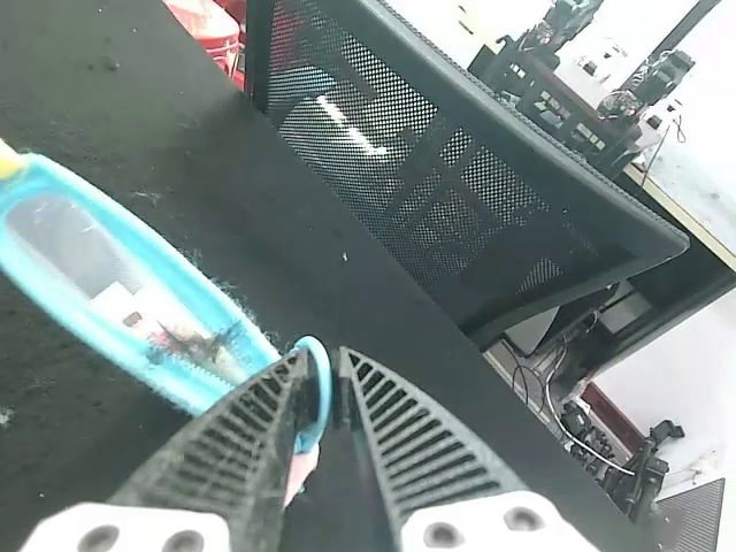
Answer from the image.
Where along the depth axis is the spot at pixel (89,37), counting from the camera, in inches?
Close to 20.5 inches.
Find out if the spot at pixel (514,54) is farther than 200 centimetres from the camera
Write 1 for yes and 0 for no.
0
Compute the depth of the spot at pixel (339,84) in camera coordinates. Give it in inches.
About 20.6 inches from the camera.
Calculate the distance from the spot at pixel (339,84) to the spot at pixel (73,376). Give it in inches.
14.1 inches or so.
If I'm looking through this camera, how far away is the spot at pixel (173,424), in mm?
It's roughly 324 millimetres from the lens.
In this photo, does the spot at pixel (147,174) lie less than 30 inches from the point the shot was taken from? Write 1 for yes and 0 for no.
1
